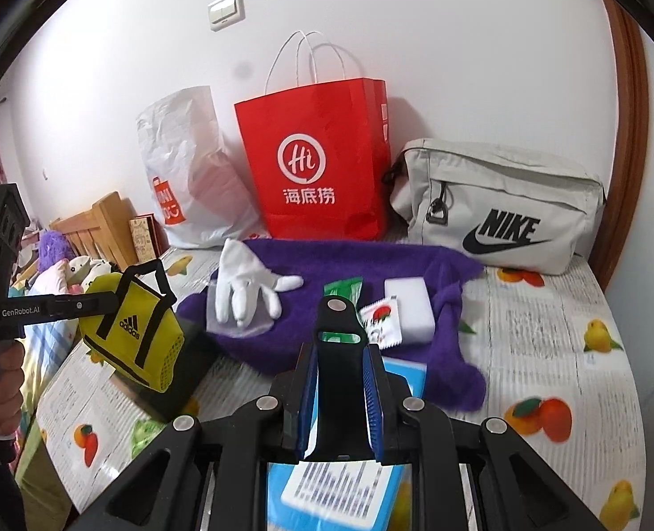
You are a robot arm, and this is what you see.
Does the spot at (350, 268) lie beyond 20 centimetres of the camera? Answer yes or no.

yes

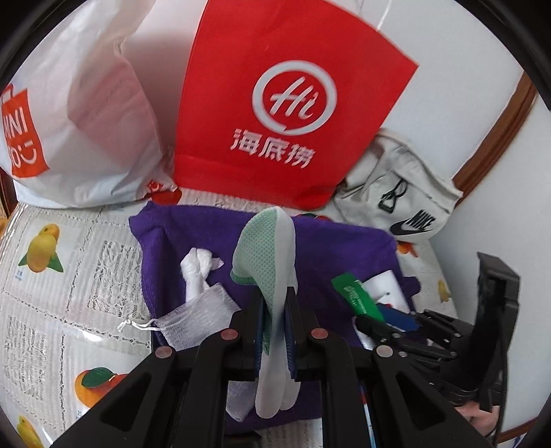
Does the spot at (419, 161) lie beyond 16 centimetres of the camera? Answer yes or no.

yes

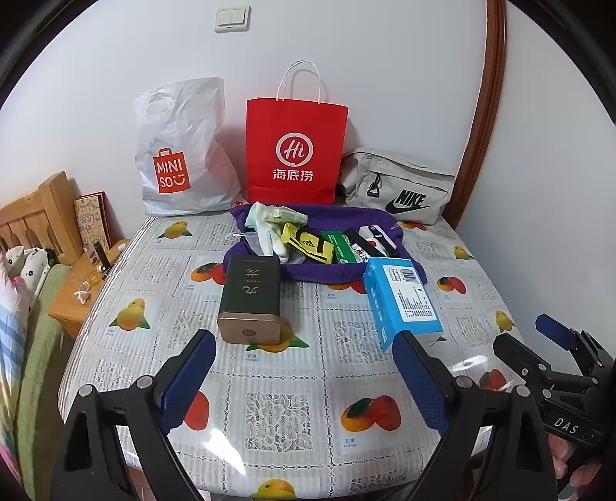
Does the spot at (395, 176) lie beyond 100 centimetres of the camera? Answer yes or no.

no

